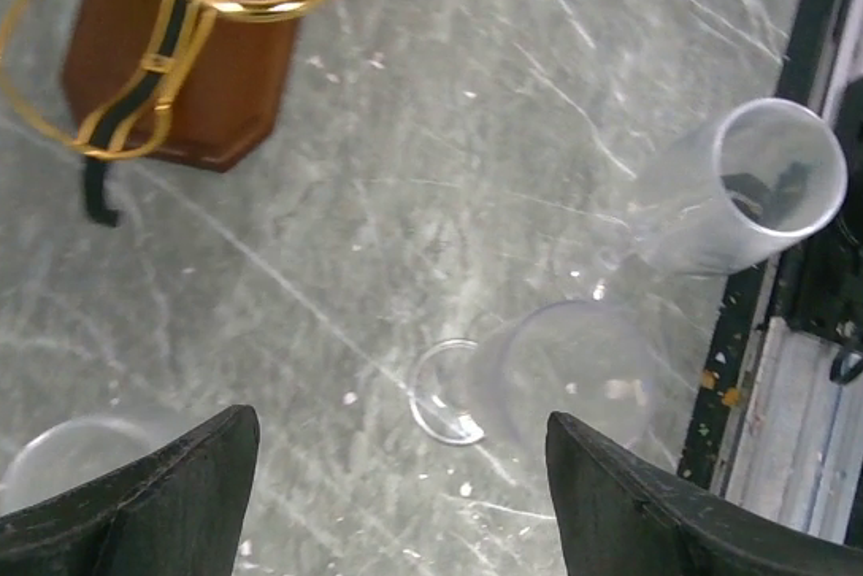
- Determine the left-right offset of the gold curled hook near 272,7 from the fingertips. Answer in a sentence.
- The lateral offset of the gold curled hook near 272,7 from the gripper fingertips is 32 mm to the left.
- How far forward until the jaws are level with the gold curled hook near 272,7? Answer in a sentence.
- Counting only the direction the gripper points, the gold curled hook near 272,7 is ahead of the jaw tips by 64 mm.
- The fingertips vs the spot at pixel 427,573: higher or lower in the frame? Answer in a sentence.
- The fingertips are higher in the frame.
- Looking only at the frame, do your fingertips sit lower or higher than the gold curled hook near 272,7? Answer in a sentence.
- The fingertips are lower in the frame.
